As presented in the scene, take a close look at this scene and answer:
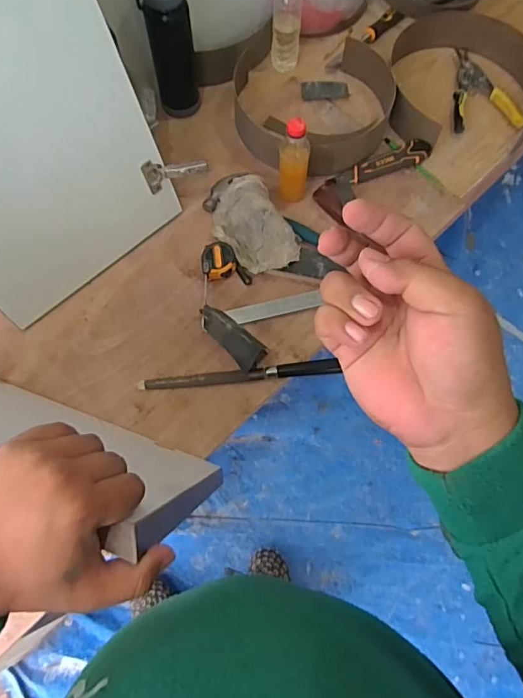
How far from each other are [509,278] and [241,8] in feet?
3.68

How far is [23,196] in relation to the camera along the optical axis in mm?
699

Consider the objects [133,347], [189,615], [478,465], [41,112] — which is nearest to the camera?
[478,465]

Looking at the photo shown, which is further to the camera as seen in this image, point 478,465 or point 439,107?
point 439,107

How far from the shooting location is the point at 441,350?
24.8 centimetres

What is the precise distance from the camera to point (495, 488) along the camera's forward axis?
0.854ft

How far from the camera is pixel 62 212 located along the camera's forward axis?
74.4 cm

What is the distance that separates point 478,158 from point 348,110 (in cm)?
28.0

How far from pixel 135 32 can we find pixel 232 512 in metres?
1.11

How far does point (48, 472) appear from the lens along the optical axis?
0.29 m

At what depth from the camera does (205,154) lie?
94.5 centimetres

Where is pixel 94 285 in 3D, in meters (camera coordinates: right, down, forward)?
(-0.287, -0.111, 0.837)

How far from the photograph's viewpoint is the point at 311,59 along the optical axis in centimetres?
103.4

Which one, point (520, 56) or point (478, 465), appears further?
point (520, 56)

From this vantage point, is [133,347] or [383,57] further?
[383,57]

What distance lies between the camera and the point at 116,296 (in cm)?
83.1

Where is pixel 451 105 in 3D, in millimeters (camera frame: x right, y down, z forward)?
(392, -502, 977)

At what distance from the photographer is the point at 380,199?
2.950 feet

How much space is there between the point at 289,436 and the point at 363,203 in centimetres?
114.6

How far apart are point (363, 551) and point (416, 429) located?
1136 mm

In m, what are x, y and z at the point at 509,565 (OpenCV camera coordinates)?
(0.134, 0.117, 0.270)

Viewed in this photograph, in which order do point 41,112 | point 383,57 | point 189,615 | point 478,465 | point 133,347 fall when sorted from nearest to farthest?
point 478,465, point 189,615, point 41,112, point 133,347, point 383,57

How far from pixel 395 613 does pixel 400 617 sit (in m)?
0.01
